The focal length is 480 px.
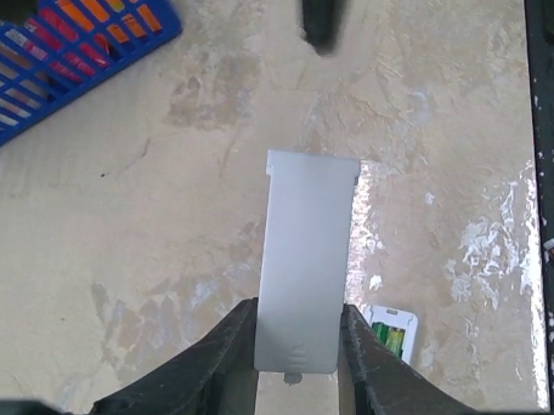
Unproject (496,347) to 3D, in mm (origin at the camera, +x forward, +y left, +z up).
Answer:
(279, -137, -88)

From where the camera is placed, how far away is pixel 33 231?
0.436 m

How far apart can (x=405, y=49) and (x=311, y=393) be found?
270mm

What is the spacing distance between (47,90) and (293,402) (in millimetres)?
342

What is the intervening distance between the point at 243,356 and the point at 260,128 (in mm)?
301

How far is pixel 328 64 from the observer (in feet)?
1.287

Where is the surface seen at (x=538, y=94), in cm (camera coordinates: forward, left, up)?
(32.2, -18.6, 8.1)

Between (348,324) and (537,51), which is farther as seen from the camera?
(537,51)

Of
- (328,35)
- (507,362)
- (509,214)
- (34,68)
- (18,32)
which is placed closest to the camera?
(328,35)

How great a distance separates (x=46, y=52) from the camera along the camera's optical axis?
1.351 feet

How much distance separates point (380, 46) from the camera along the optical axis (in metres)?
0.382

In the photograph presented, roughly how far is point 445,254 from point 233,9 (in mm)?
295

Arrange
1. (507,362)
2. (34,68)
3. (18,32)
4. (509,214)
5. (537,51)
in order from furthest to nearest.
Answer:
(34,68), (18,32), (537,51), (509,214), (507,362)

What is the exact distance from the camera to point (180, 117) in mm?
425

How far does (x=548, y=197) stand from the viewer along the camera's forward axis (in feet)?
0.972

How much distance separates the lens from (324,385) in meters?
0.307

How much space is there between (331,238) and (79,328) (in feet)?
1.046

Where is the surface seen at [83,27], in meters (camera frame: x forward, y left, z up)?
(0.409, 0.157, 0.146)

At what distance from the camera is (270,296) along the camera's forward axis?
0.427 feet

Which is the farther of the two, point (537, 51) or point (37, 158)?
point (37, 158)

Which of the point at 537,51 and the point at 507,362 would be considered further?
the point at 537,51

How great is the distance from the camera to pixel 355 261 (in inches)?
12.95

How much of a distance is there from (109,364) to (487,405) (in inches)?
10.72
